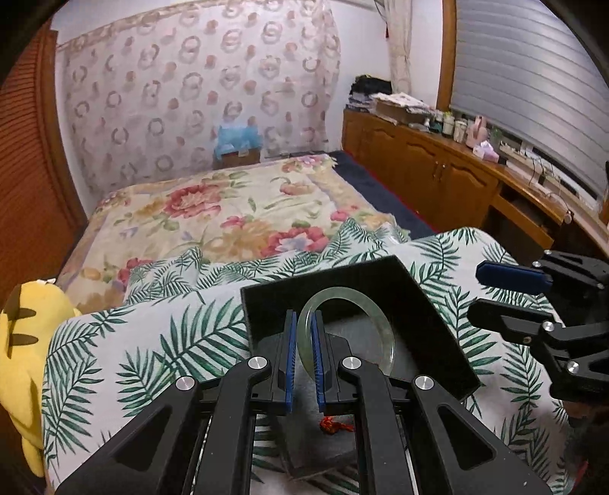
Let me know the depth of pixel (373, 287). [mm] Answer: The distance between the lens and pixel (373, 287) is 198 mm.
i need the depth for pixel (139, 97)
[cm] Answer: From the viewpoint of this photo, pixel (139, 97) is 109.7 cm away.
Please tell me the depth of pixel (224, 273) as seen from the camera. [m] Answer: The distance between the lens and pixel (224, 273) is 0.600 m.
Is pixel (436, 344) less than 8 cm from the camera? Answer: No.
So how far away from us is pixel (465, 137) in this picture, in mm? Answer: In camera coordinates, pixel (465, 137) has a depth of 1136 mm.
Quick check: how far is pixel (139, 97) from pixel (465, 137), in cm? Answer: Taking depth into account, pixel (139, 97) and pixel (465, 137) are 235.0 cm apart.
